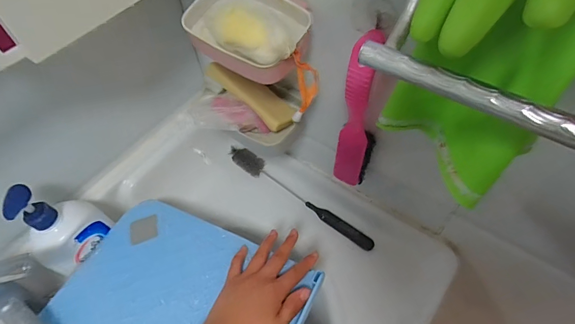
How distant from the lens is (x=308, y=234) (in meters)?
0.57

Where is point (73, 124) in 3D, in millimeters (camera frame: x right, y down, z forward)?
(-282, -50, 477)

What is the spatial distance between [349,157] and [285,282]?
18.2 cm

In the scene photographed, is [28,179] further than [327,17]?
Yes

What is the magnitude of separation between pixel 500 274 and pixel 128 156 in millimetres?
575

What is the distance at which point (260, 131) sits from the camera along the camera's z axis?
18.92 inches

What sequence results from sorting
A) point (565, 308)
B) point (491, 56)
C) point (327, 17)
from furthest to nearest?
point (565, 308) > point (327, 17) > point (491, 56)

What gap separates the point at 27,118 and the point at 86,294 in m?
0.23

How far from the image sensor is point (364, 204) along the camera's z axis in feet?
1.87

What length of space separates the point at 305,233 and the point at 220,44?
13.09 inches

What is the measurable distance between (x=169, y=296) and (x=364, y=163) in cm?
29.7

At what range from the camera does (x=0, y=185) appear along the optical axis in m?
0.44

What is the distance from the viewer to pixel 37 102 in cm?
42.8

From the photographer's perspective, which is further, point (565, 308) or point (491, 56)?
point (565, 308)

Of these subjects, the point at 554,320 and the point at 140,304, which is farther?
the point at 554,320

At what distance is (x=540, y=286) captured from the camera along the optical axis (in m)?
0.48

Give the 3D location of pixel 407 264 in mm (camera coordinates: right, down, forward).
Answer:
(177, 150, 533)

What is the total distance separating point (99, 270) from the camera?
47.0 cm

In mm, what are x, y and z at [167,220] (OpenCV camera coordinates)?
(-165, 81, 499)

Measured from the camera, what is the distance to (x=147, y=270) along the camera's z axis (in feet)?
1.51

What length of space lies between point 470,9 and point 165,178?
1.721ft

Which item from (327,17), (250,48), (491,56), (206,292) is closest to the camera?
(491,56)

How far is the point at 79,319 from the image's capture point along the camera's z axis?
0.43m
